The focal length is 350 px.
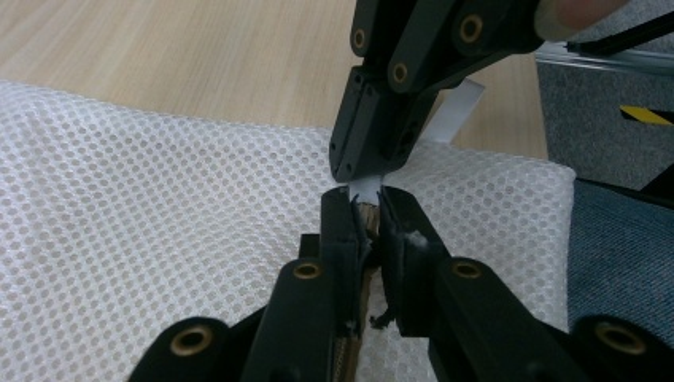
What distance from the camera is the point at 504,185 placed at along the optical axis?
11.8 centimetres

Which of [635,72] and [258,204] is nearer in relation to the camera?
[258,204]

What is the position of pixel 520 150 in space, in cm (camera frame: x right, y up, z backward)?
(7.5, 1.7, -14.1)

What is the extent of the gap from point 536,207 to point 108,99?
18.0 centimetres

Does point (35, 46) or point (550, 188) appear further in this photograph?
point (35, 46)

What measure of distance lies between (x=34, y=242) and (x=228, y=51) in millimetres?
112

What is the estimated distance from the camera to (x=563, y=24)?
0.065 meters

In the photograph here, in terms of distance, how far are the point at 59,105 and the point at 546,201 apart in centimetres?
18.7

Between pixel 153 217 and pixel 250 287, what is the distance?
1.80 inches

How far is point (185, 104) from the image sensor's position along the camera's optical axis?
15.4 cm

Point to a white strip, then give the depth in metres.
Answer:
(457, 112), 0.131 metres

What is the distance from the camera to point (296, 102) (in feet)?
0.510

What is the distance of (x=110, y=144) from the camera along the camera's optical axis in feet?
0.442

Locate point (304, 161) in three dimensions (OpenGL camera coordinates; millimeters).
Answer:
(-12, 11, -132)

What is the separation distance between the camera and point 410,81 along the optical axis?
0.282ft

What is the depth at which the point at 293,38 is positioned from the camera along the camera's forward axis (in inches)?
6.83

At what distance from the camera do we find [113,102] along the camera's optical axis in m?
0.153

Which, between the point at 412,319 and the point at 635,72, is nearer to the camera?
the point at 412,319
